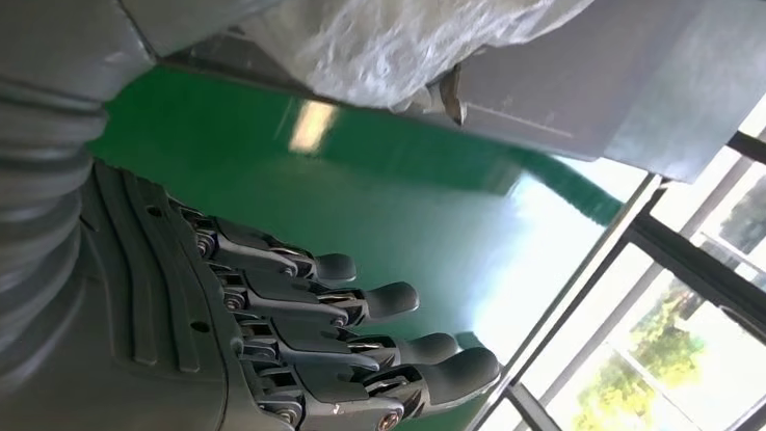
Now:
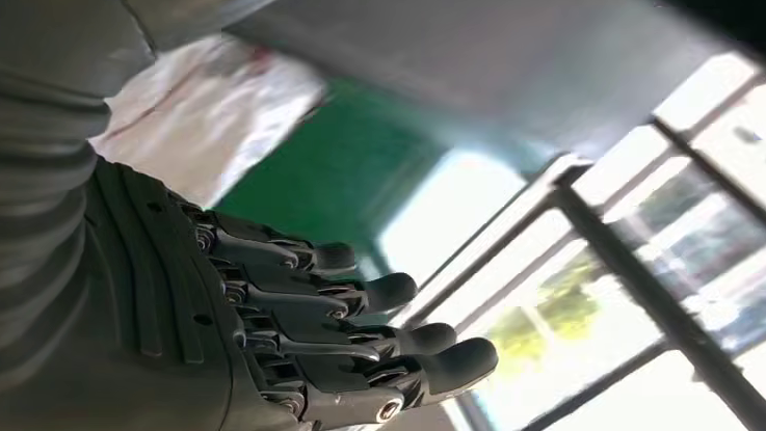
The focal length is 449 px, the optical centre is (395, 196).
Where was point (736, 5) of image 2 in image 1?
out of view
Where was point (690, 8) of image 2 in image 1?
out of view
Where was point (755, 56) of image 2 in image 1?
out of view
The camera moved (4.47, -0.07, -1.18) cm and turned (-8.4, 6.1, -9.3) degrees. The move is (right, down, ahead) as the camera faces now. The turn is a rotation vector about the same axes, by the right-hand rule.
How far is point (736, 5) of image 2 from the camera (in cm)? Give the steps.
Match in image 1: out of view, so can't triangulate
Depth by eye ≈ 25.2 cm
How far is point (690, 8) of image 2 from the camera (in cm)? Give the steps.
Match in image 1: out of view, so can't triangulate
Depth by eye ≈ 26.8 cm
